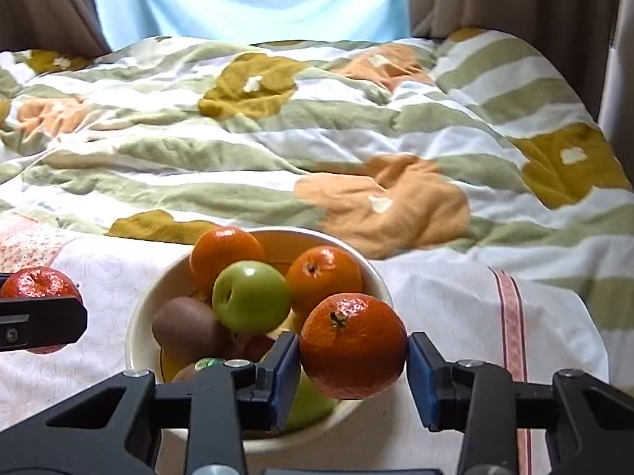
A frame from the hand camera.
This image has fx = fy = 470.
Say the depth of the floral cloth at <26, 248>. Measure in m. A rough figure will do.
0.45 metres

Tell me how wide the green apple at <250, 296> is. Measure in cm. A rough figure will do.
6 centimetres

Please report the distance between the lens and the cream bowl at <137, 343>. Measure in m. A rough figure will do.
0.32 metres

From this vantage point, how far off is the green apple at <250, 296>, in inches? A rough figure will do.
12 inches

